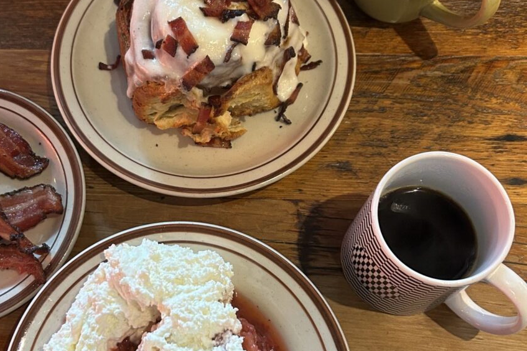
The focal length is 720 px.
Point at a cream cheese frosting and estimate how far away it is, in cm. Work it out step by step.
Location: (207, 40)
Edges: (130, 29), (298, 52)
Size in pixels = √((298 - 130)² + (52 - 29)²) = 170 px
True size ≈ 11.7 cm
Distance from the camera = focal length · true size / size in pixels = 720 · 11.7 / 170 = 49.6 cm
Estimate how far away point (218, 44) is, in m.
0.49
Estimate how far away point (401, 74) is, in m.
0.57
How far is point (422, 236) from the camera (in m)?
0.47
